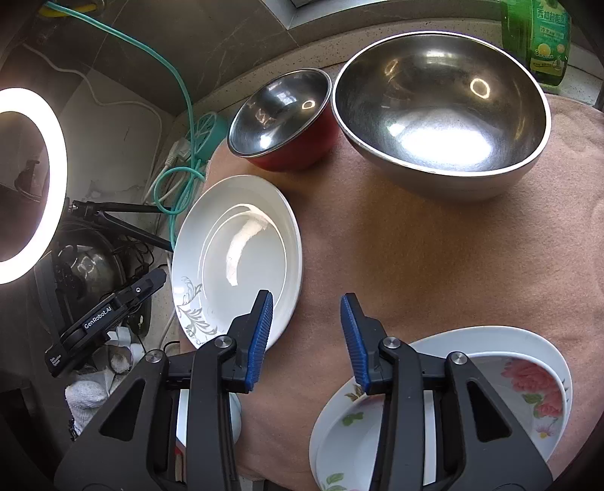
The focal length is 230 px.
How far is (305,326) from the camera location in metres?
0.18

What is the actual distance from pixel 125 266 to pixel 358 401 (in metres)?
0.59

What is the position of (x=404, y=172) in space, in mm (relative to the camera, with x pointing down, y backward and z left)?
(-31, -99, -48)

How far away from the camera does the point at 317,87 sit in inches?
7.19

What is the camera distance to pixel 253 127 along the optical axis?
21.5 cm

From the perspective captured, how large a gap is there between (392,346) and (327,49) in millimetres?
371

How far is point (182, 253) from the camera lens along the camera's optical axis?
249mm

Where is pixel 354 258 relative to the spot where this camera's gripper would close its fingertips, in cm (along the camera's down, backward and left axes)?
(-2.2, -4.1, -3.7)

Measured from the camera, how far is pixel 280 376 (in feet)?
0.58

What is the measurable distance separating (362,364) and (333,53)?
14.89 inches

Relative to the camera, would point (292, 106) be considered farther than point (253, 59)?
No

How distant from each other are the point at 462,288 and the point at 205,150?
0.41 m

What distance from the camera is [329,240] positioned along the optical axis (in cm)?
18.5

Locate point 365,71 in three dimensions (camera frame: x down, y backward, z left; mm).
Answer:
(-125, -137, -47)

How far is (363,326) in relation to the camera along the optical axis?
0.289 ft

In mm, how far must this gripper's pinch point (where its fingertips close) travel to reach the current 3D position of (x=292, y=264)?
46

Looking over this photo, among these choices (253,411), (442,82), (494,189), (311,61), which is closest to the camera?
(494,189)

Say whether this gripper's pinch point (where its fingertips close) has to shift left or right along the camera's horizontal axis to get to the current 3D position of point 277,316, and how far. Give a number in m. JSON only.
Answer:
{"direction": "left", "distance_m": 0.021}

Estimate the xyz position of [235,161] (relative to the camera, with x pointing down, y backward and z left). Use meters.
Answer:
(-0.097, -0.272, 0.085)

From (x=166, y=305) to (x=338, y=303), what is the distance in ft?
1.08

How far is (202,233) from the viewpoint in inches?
9.76

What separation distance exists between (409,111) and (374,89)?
3.0 centimetres

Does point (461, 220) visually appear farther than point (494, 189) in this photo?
Yes

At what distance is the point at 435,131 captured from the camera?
133mm

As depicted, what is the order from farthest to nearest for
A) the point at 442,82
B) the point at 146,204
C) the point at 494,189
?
the point at 146,204 > the point at 442,82 > the point at 494,189

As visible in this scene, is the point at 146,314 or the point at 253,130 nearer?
the point at 253,130

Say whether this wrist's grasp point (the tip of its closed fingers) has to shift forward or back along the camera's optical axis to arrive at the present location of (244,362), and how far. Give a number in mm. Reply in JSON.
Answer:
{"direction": "back", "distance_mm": 62}
